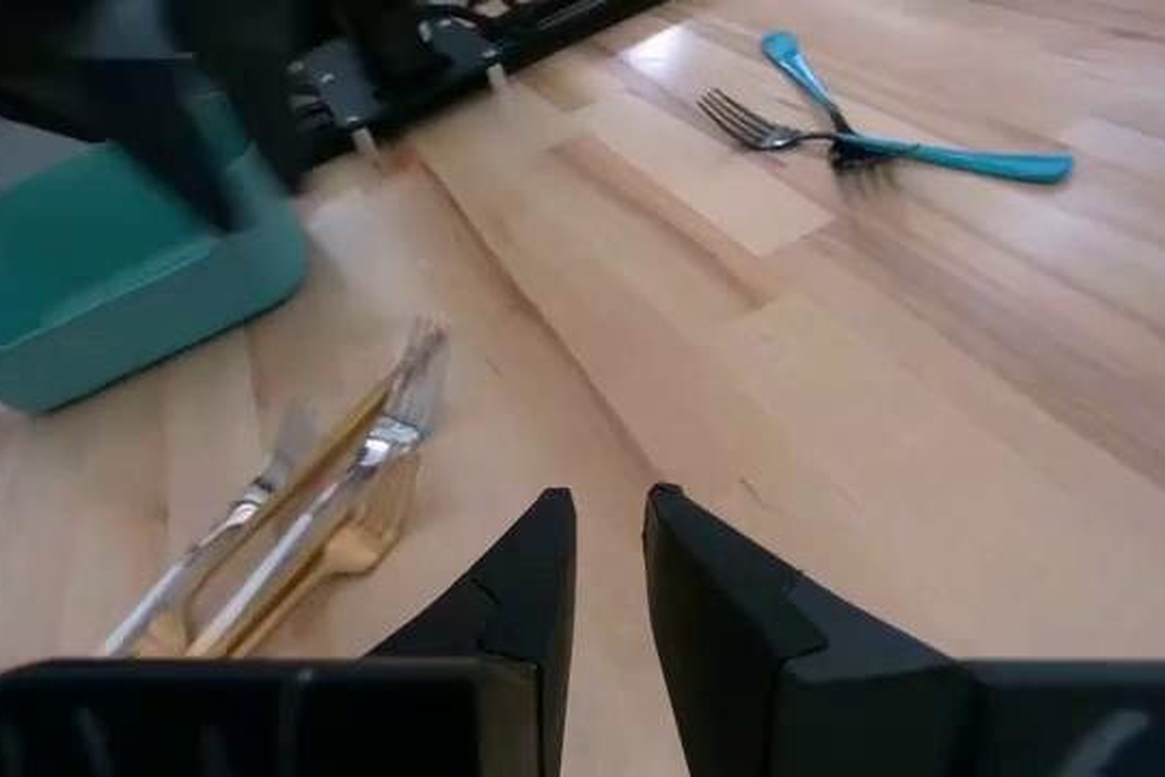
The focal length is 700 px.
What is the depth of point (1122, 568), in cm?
18.3
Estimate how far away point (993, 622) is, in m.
0.183
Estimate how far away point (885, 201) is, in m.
0.308
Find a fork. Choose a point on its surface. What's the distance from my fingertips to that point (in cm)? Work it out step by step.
Where the fingertips would meet: at (618, 512), depth ≈ 10.9 cm
Fork: at (1036, 169), depth ≈ 29.0 cm
Forward = object depth - fingertip depth = 29.0 - 10.9 = 18.1 cm
Right of the fingertips ≈ 19.3 cm
Down from the fingertips ≈ -11.2 cm
Total distance = √(forward² + right² + down²) = √(18.1² + 19.3² + (-11.2)²) = 28.7 cm
